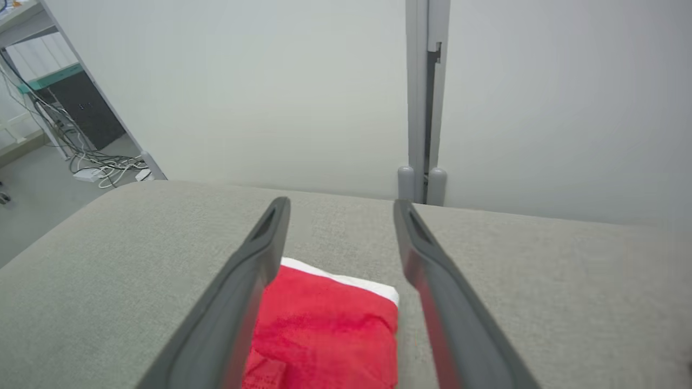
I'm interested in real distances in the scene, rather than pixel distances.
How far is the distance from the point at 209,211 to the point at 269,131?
0.34 meters

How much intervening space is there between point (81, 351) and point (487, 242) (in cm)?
43.6

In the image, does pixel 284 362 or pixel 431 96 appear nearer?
pixel 284 362

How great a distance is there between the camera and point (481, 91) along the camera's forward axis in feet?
1.50

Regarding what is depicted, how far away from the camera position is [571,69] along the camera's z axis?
390 mm

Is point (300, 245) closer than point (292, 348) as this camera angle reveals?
No

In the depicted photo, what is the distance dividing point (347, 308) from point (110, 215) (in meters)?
0.49

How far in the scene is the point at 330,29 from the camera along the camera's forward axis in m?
0.48

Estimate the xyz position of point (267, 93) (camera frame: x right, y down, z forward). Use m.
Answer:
(-0.181, -0.227, 0.618)

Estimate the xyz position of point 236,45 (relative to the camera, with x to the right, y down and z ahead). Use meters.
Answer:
(-0.233, -0.314, 0.565)

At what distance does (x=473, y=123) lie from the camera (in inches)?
19.62

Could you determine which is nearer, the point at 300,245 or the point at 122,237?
the point at 300,245

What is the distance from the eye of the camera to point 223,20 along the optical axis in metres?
0.54

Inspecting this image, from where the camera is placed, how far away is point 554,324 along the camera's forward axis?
20.6 centimetres

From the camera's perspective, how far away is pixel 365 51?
1.583 feet

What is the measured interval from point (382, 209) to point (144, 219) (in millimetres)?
381

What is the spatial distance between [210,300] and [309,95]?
0.57m

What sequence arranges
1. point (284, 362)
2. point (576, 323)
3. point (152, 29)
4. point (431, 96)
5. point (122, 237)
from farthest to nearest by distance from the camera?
point (152, 29) > point (431, 96) > point (122, 237) > point (576, 323) > point (284, 362)

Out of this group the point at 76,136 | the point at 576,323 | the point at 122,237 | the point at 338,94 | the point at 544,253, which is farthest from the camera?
the point at 76,136

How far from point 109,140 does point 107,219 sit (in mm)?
1830

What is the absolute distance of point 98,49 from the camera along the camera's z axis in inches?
28.47

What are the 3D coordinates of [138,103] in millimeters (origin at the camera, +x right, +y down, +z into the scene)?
(-650, -274, 816)

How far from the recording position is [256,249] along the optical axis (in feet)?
0.26
